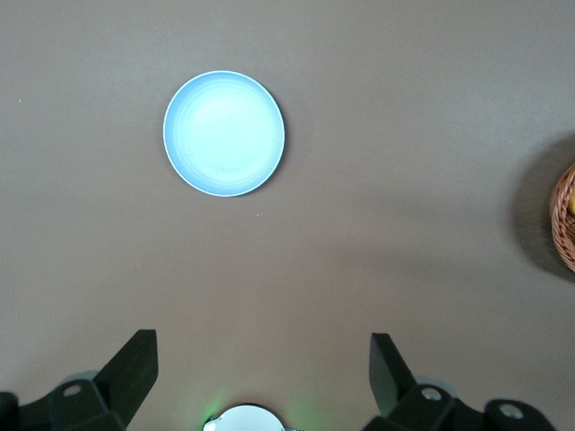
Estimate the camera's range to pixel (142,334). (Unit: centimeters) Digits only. 14.1
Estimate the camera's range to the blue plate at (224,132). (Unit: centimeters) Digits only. 60.3
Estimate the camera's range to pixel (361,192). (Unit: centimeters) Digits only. 61.4
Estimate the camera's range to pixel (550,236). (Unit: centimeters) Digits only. 60.6
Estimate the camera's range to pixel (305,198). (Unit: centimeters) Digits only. 62.3
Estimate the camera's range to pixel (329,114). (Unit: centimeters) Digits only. 59.1
